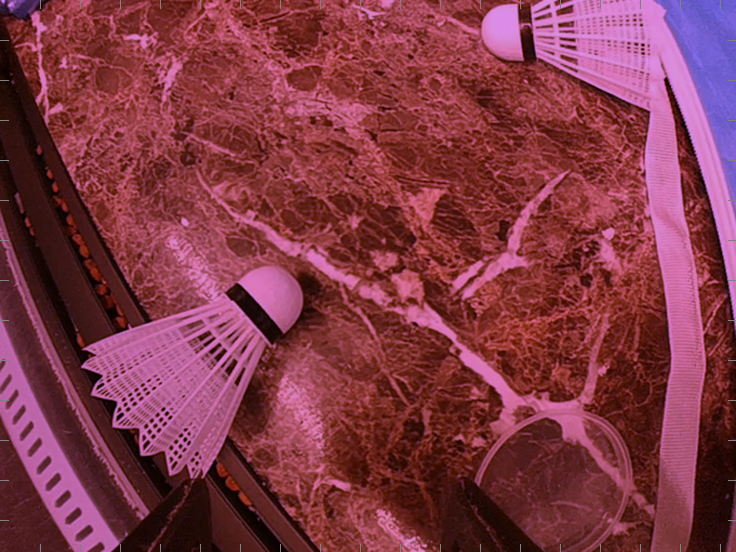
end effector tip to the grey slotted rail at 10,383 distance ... 21cm.
